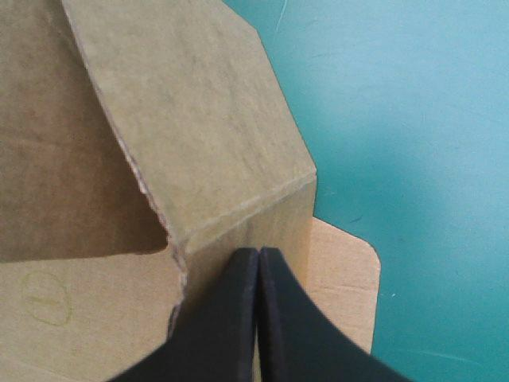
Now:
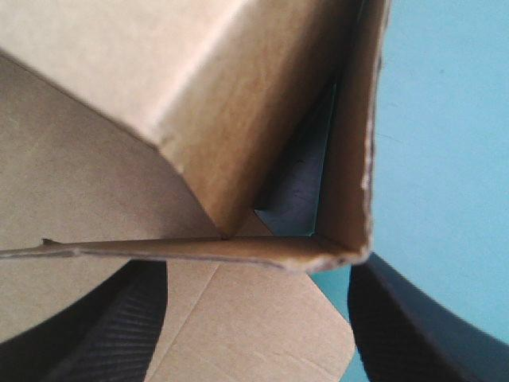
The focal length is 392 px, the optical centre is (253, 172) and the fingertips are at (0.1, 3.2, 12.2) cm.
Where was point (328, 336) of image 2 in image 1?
[349, 259]
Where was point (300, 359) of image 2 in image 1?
[336, 288]
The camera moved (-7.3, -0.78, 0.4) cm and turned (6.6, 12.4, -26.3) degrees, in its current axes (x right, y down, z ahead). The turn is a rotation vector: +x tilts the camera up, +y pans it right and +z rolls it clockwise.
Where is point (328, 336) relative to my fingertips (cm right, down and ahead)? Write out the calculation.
Same point in image 1: (349, 259)
Lens distortion: small
Corrected for the turn = (349, 259) rotated by (-6.6, -12.4, 26.3) degrees = (208, 320)
Shift in x = 208 - 328 = -120 px
Pixels from centre = 208 - 253 = -45 px
Depth = (focal length * move right - pixels from centre * move ahead) / shift = (392 * (-7.3) - (-45) * 0.4) / (-120) = (-2861.6 - (-18)) / (-120) = -2843.6 / (-120) = 23.7 cm
Right of the camera = (x - centre x) * depth / focal length = (328 - 253) * 23.7 / 392 = 4.5 cm
Down from the camera = (y - centre y) * depth / focal length = (336 - 172) * 23.7 / 392 = 9.9 cm
Offset = (right, down, depth) - fingertips = (4.5, 9.9, 23.7) - (0.1, 3.2, 12.2) = (4.4, 6.7, 11.5) cm
Between the fingers? no
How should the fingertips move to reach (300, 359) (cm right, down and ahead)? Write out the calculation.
Same point in image 1: (336, 288)
Lens distortion: small
Corrected for the turn = (336, 288) rotated by (-6.6, -12.4, 26.3) degrees = (182, 343)
Shift in x = 182 - 300 = -118 px
Pixels from centre = 182 - 253 = -71 px
Depth = (focal length * move right - pixels from centre * move ahead) / shift = (392 * (-7.3) - (-71) * 0.4) / (-118) = (-2861.6 - (-28.4)) / (-118) = -2833.2 / (-118) = 24.0 cm
Right of the camera ≈ 2.8 cm
Down from the camera ≈ 11.3 cm
Offset = (right, down, depth) - fingertips = (2.8, 11.3, 24.0) - (0.1, 3.2, 12.2) = (2.7, 8.1, 11.8) cm
Between the fingers? no
